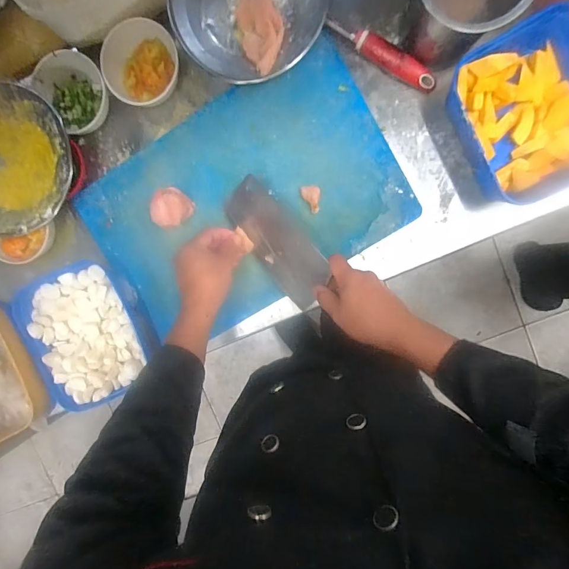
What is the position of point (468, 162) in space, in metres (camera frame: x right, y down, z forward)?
(0.261, -0.170, 0.585)

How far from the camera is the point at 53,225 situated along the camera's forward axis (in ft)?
1.91

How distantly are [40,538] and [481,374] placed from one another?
16.77 inches

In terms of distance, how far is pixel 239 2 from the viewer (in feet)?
1.74

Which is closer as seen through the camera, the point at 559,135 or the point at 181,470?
the point at 181,470

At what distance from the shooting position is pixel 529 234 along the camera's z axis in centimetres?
139.7

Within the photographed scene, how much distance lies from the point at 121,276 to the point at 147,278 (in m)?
0.04

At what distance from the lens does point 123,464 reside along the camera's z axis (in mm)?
363

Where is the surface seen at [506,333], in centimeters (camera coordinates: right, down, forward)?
(79.0, 18.7, 141.1)

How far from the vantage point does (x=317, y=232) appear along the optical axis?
0.57 metres

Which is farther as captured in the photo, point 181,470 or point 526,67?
point 526,67

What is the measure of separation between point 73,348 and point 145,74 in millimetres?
425

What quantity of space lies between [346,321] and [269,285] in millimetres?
164

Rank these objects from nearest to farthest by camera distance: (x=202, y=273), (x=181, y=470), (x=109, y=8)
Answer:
(x=181, y=470) < (x=202, y=273) < (x=109, y=8)

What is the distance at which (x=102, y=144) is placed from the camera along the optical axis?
593 millimetres

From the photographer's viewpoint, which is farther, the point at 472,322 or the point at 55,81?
the point at 472,322

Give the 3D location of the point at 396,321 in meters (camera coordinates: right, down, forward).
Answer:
(0.125, 0.045, 0.434)

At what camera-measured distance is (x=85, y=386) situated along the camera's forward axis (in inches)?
22.02

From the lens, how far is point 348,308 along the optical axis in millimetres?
455

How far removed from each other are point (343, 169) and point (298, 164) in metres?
0.07

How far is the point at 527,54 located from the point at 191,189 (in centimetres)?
48.8

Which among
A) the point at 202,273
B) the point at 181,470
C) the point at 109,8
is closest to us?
the point at 181,470

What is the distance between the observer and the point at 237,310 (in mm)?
586
